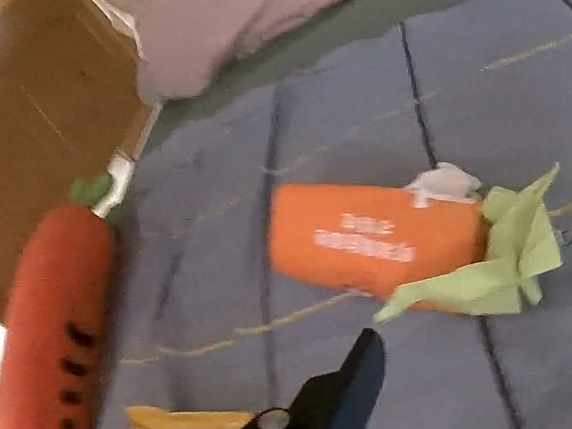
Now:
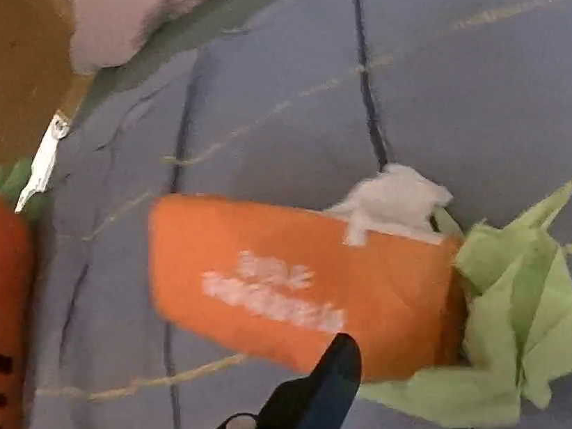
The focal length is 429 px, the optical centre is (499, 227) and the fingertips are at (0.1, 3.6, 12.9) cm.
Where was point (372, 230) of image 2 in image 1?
[432, 198]
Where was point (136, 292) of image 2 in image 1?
[232, 269]
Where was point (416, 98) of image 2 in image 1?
[456, 119]
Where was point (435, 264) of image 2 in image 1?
[471, 216]
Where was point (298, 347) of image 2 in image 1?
[381, 274]
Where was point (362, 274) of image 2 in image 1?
[426, 224]
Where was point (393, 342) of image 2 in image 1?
[444, 261]
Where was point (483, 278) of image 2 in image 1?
[495, 215]
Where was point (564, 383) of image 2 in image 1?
[552, 289]
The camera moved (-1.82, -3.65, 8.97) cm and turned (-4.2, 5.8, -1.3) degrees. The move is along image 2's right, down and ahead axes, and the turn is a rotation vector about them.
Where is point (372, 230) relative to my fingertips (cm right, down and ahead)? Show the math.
Same point in image 1: (432, 198)
Lens distortion: small
Corrected for the turn = (432, 198) rotated by (4.2, -5.8, 1.3) degrees = (387, 163)
Disparity in y = 163 − 230 = -67 px
Pixels from centre = 163 − 227 = -64 px
Depth = (focal length × move down − pixels from centre × move ahead) ÷ disparity = (429 × (-3.65) − (-64) × 8.97) ÷ (-67) = (-1565.85 − (-574.08)) ÷ (-67) = -991.77 ÷ (-67) = 14.8 cm
Right of the camera = (x − centre x) × depth ÷ focal length = (372 − 499) × 14.8 ÷ 429 = -4.4 cm
Down from the camera = (y − centre y) × depth ÷ focal length = (230 − 227) × 14.8 ÷ 429 = 0.1 cm
Offset = (right, down, depth) − fingertips = (-4.4, 0.1, 14.8) − (0.1, 3.6, 12.9) = (-4.5, -3.5, 1.9) cm
Would closing now pinch that exact spot? no
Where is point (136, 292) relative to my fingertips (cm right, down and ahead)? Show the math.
Same point in image 1: (232, 269)
Lens distortion: too large to triangulate
Depth ≈ 21.1 cm
Right of the camera ≈ -24.8 cm
Down from the camera ≈ 4.5 cm
Offset = (right, down, depth) − fingertips = (-24.8, 4.5, 21.1) − (0.1, 3.6, 12.9) = (-24.9, 0.9, 8.2) cm
Would closing now pinch that exact spot? no
